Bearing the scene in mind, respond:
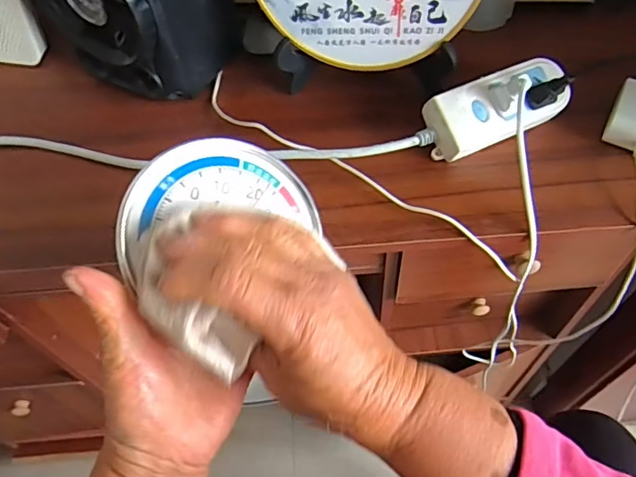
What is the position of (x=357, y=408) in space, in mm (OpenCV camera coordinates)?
(20, 84, 257)

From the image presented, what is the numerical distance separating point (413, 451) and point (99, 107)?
0.410 metres

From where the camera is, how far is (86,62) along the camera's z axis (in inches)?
20.22

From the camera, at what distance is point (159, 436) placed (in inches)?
11.43

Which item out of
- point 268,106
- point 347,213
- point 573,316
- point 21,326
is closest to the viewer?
point 347,213

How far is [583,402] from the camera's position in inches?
31.59

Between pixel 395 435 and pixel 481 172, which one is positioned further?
pixel 481 172

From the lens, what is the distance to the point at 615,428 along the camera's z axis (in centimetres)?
54.8

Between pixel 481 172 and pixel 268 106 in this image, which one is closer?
pixel 481 172

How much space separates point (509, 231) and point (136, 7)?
13.11 inches

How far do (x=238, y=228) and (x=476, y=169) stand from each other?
24.3 cm

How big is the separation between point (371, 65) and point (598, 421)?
0.451m

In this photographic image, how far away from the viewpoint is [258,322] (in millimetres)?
245

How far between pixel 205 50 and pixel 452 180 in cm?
25.2

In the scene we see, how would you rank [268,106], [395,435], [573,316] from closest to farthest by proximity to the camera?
[395,435] → [268,106] → [573,316]

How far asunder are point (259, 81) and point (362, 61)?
0.111m

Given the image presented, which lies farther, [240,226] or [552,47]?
[552,47]

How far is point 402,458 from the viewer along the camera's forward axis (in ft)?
0.874

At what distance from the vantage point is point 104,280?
0.273m

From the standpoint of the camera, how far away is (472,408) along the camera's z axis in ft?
0.891

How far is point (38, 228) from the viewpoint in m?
0.441

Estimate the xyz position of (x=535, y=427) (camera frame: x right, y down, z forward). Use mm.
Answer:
(119, 103, 277)

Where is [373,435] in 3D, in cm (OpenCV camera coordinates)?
(2.9, 10.1, 26.5)
